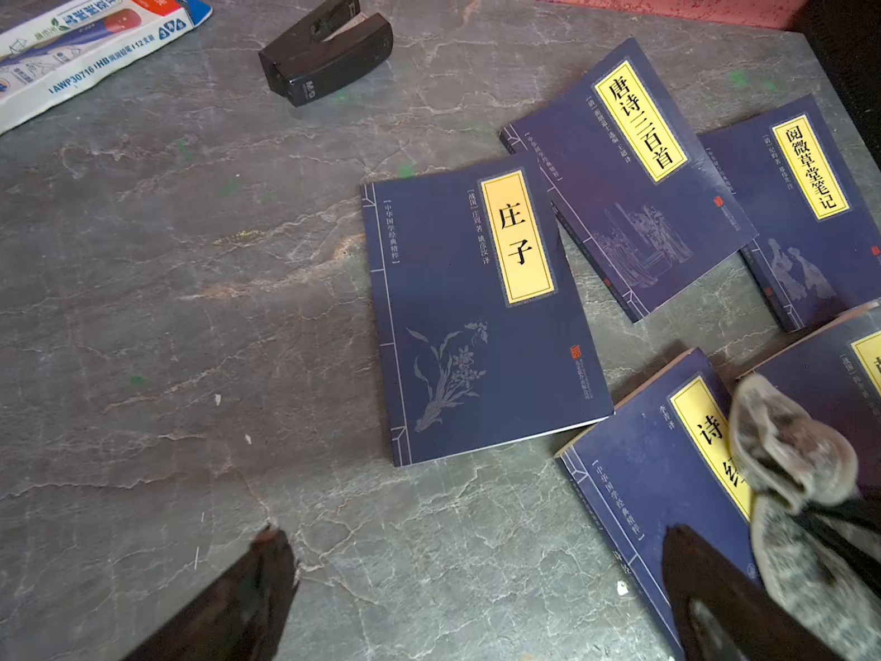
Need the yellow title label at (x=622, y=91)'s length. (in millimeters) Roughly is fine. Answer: approximately 93 mm
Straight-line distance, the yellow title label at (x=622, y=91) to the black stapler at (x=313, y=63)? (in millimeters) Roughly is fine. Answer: approximately 246 mm
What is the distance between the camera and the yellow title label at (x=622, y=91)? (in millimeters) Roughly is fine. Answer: approximately 313 mm
